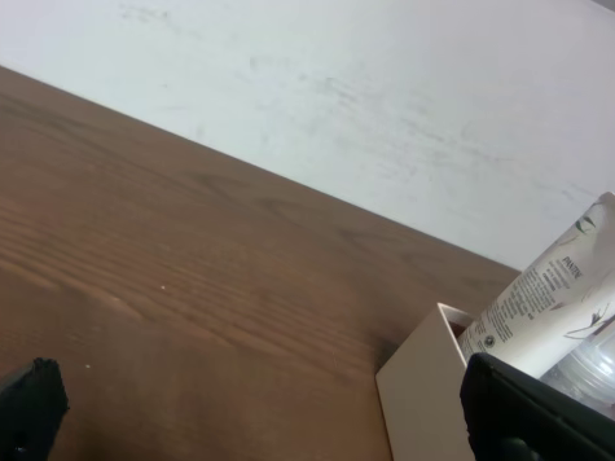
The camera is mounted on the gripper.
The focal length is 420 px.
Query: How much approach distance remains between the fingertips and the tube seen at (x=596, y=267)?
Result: 12.4 cm
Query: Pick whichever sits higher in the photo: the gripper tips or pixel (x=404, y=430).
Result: the gripper tips
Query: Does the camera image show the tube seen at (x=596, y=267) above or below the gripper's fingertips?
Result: above
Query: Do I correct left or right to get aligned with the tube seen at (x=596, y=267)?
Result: right
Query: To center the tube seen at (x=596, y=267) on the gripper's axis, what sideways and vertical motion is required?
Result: right: 18.7 cm; down: 4.6 cm
